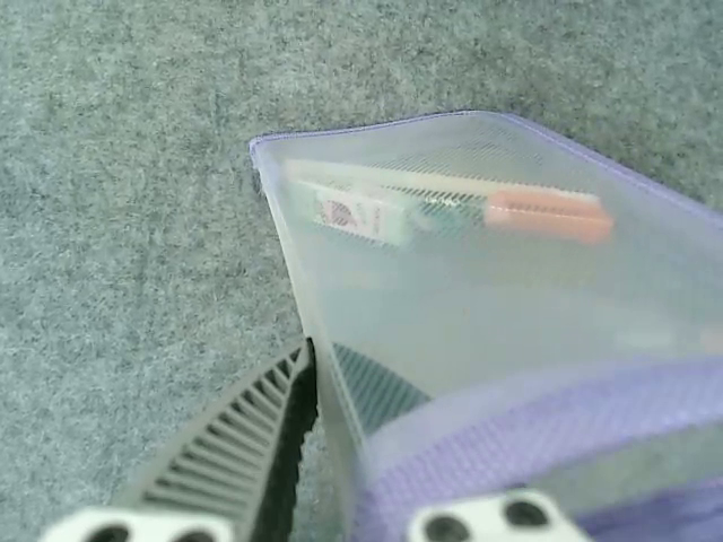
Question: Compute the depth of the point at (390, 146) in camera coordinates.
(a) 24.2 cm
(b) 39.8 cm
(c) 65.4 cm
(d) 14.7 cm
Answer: (a)

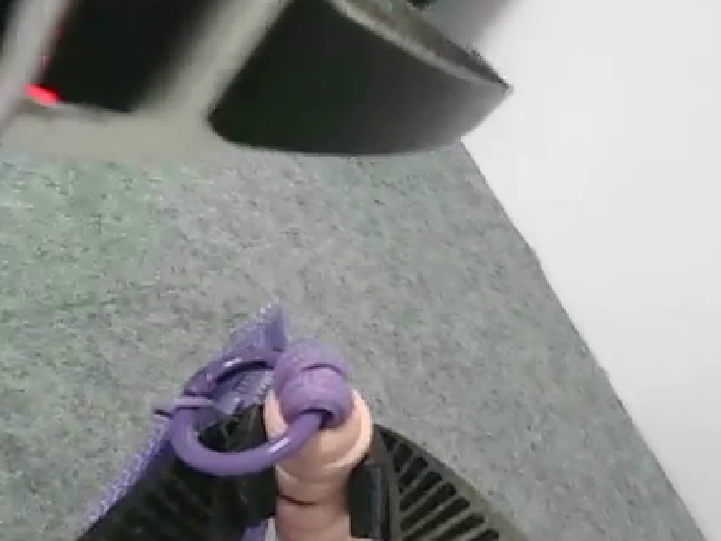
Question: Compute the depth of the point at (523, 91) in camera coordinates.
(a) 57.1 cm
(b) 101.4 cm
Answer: (a)

